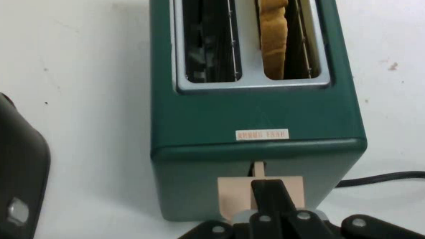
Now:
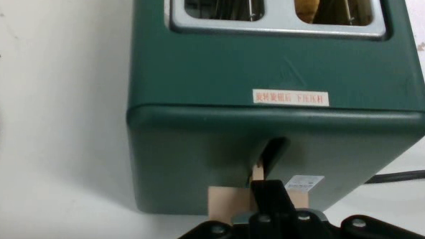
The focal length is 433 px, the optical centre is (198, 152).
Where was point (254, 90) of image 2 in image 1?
[236, 131]
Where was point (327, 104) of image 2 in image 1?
[288, 137]
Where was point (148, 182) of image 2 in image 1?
[170, 197]
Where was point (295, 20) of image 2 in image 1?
[264, 78]
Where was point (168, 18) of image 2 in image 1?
[175, 83]
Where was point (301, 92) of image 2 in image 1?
[269, 130]
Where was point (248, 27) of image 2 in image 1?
[232, 86]
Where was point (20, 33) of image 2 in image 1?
[61, 83]
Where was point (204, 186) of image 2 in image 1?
[212, 198]
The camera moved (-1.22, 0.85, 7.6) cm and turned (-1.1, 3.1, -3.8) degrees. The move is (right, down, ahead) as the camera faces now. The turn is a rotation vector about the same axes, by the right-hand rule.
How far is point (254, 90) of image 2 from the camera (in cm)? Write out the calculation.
Match in image 1: (236, 131)
Lens distortion: small
With the camera's turn undone = (236, 131) rotated by (1.1, -3.1, 3.8) degrees = (214, 125)
Shift in x = 214 - 254 = -40 px
Pixels from centre = 214 - 198 = 16 px
Depth = (focal length · move right - pixels from centre · move ahead) / shift = (433 · (-1.22) - 16 · 7.6) / (-40) = (-528.26 - 121.6) / (-40) = -649.86 / (-40) = 16.2 cm
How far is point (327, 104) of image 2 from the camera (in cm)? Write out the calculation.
Match in image 1: (288, 137)
Lens distortion: small
With the camera's turn undone = (288, 137) rotated by (1.1, -3.1, 3.8) degrees = (265, 134)
Shift in x = 265 - 327 = -62 px
Pixels from centre = 265 - 198 = 67 px
Depth = (focal length · move right - pixels from centre · move ahead) / shift = (433 · (-1.22) - 67 · 7.6) / (-62) = (-528.26 - 509.2) / (-62) = -1037.46 / (-62) = 16.7 cm
